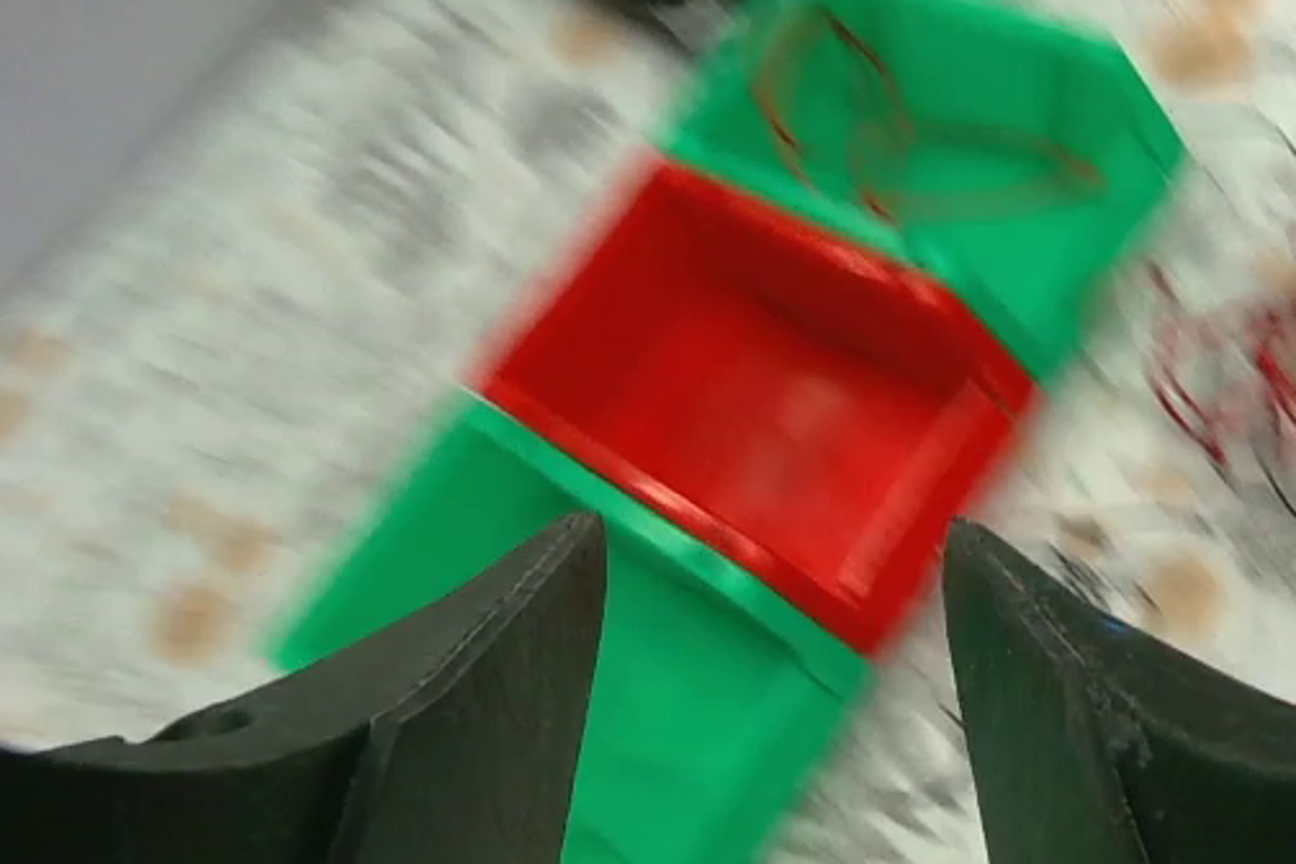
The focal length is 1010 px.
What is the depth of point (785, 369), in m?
0.450
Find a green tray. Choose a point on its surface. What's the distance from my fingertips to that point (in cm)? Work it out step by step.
Where the fingertips would meet: at (772, 543), depth ≈ 14.9 cm
Green tray: at (975, 65), depth ≈ 42.5 cm
Ahead = object depth - fingertip depth = 42.5 - 14.9 = 27.6 cm
Right of the fingertips ≈ 8.3 cm
Down from the fingertips ≈ -16.8 cm
Distance = √(ahead² + right² + down²) = √(27.6² + 8.3² + (-16.8)²) = 33.4 cm
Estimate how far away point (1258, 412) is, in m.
0.397
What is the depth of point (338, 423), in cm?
50.0
